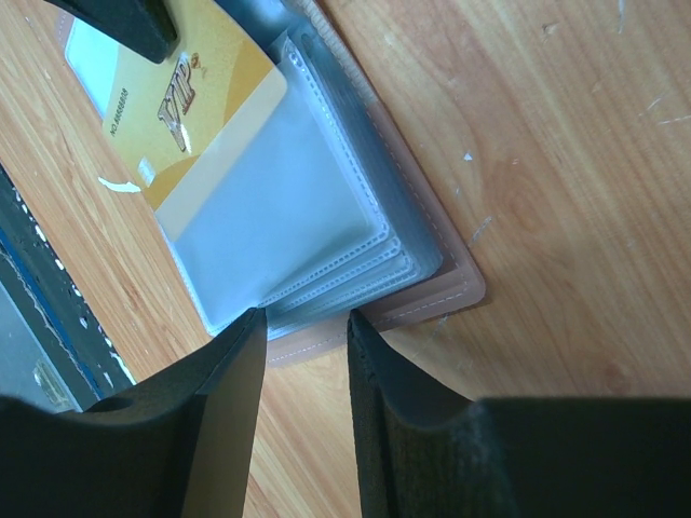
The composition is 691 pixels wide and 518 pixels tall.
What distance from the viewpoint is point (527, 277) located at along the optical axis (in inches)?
4.56

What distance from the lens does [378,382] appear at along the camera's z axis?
0.086 metres

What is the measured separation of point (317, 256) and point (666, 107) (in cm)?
8.1

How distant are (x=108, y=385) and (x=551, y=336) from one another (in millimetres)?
303

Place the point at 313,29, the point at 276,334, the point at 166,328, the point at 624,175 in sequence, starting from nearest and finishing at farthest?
the point at 624,175, the point at 313,29, the point at 276,334, the point at 166,328

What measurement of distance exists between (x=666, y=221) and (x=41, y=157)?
275mm

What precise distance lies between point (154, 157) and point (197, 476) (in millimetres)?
118

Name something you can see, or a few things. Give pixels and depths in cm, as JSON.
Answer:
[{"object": "sleeve", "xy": [289, 216], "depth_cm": 12.7}, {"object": "gold card", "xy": [193, 108], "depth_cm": 13.5}]

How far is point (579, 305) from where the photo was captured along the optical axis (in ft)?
0.366

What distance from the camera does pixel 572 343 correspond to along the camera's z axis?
116 mm

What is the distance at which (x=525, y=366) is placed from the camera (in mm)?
126

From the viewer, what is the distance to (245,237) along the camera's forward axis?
0.140 m

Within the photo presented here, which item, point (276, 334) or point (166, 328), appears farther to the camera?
point (166, 328)

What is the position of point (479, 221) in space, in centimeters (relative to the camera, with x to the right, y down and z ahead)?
(3.3, -0.9, 11.7)

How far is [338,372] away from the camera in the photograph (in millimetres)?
171

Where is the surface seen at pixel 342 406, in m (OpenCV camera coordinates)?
(-0.001, 0.056, 0.177)

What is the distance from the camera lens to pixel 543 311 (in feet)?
0.384

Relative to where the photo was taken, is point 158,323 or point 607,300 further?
point 158,323
